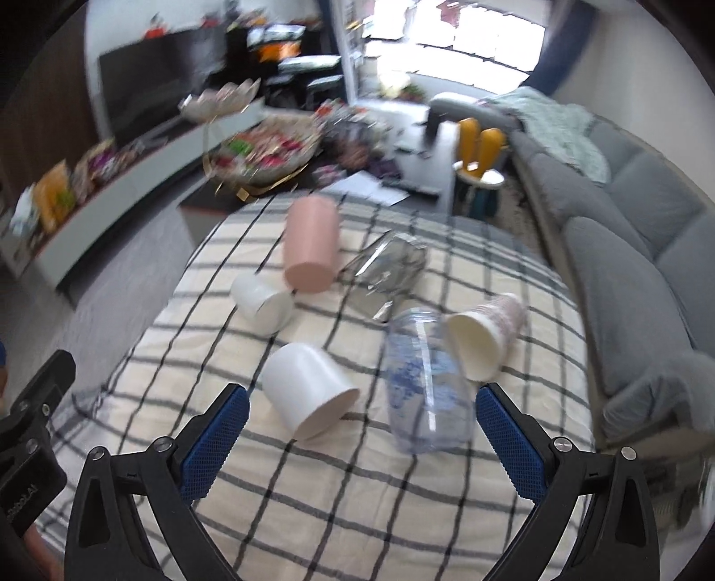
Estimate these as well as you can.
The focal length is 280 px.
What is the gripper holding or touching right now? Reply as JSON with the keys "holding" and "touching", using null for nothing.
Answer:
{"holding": null, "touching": null}
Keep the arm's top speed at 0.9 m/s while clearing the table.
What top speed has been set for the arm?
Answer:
0.9 m/s
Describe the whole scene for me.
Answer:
A gripper with blue pads is open over a table covered by a checked cloth, with several cup-like containers lying on it. Behind the table is a living room with a long grey sofa, a television and a bright window. Another surface in the background holds a tiered dish filled with small colourful items.
Seen from the camera, which is farther off, the pink tumbler at (311,243) or the checked tablecloth at (340,501)? Use a full sentence.
Answer:
Between the pink tumbler at (311,243) and the checked tablecloth at (340,501), the greater distance from the camera belongs to the pink tumbler.
What distance separates the white cup at (309,393) from the camera (centimetres)? Tell me briefly.
Answer:
The depth of the white cup at (309,393) is 19.1 centimetres.
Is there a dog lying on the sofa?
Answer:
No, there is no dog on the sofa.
